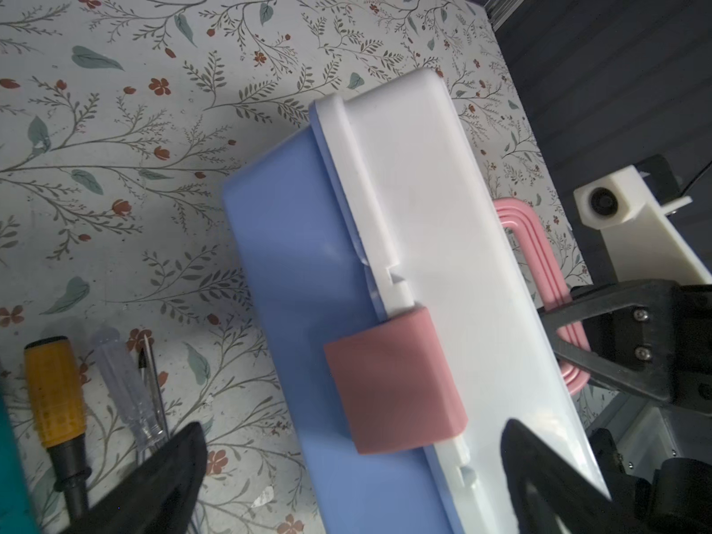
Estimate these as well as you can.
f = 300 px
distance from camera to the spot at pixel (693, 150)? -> 0.468 metres
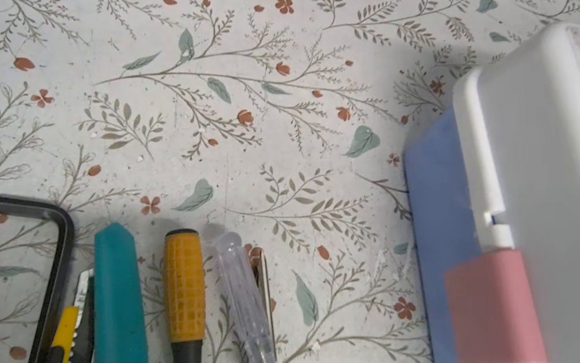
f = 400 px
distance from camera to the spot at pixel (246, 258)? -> 0.225 metres
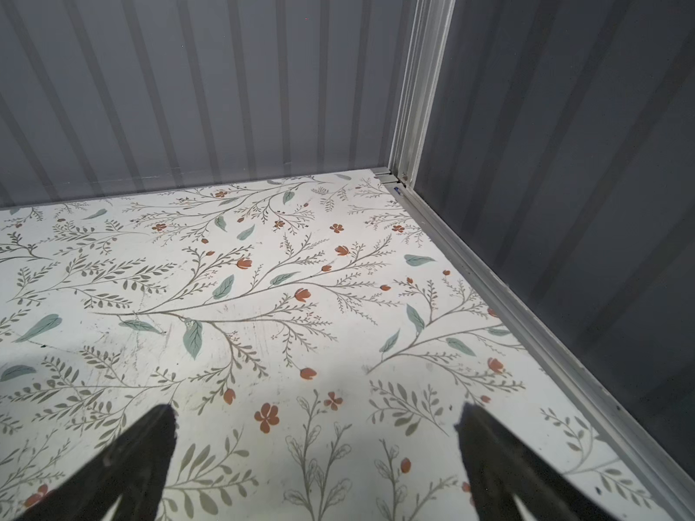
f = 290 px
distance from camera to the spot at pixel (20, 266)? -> 0.266 metres
